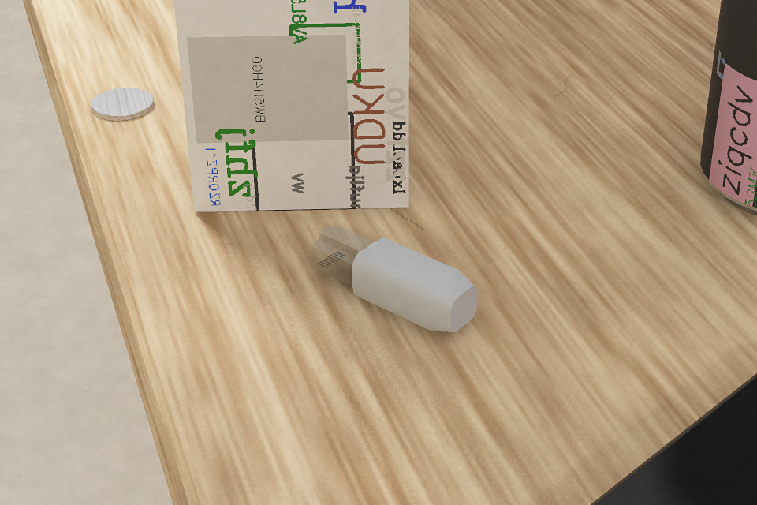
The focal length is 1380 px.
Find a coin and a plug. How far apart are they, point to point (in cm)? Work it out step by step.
Coin: at (122, 104), depth ~ 43.7 cm
Plug: at (397, 278), depth ~ 33.5 cm
Difference across the image ~ 10.1 cm
Depth difference = 43.7 - 33.5 = 10.2 cm
Straight-line distance = sqrt(difference across the image**2 + depth difference**2) = sqrt(10.1**2 + 10.2**2) = 14.4 cm
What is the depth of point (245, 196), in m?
0.382
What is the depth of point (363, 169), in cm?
37.8
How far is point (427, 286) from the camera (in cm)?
33.1
